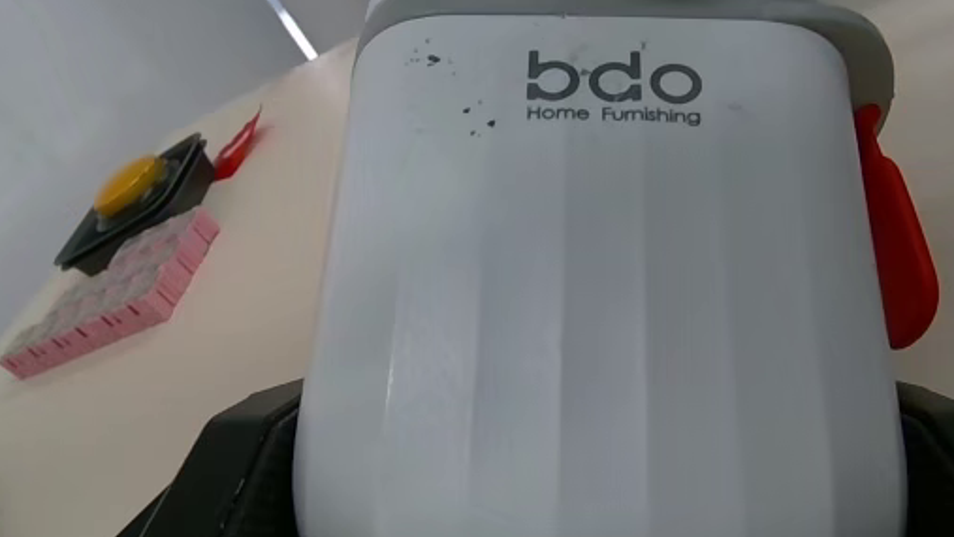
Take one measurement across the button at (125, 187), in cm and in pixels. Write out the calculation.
Physical size: about 5.9 cm
Edge pixels: (96, 211), (162, 158)
Apparent size = sqrt((162 - 96)^2 + (211 - 158)^2) = 85 px
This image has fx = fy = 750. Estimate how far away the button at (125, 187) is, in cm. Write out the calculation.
Depth = focal length * physical size / apparent size = 750 * 5.9 / 85 = 52.1 cm
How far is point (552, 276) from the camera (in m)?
0.071
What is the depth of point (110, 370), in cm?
42.2
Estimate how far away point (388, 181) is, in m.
0.080
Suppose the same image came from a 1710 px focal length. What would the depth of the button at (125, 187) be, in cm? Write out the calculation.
Depth = focal length * physical size / apparent size = 1710 * 5.9 / 85 = 118.7 cm
